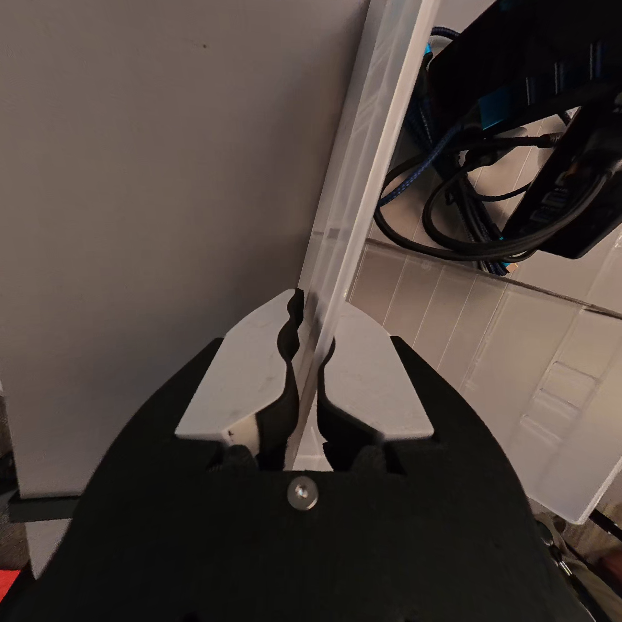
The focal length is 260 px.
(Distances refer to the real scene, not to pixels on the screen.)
point (46, 361) to point (278, 97) dist	208 mm
depth of point (36, 438)	171 mm
distance point (210, 167) to point (105, 97)	54 mm
